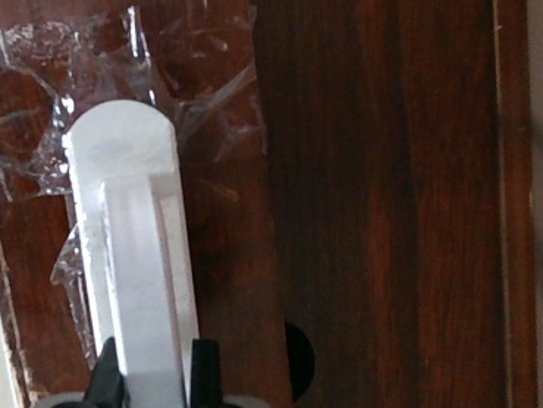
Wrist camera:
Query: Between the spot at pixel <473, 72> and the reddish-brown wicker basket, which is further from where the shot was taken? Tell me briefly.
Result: I can't spot any reddish-brown wicker basket.
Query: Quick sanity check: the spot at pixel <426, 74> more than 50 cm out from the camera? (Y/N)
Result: N.
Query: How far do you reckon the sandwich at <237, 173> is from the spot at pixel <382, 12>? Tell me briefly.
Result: I don't see the sandwich anywhere in the frame.
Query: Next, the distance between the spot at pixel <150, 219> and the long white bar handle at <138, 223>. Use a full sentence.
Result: The segment joining the spot at pixel <150, 219> and the long white bar handle at <138, 223> has a length of 0.3 cm.
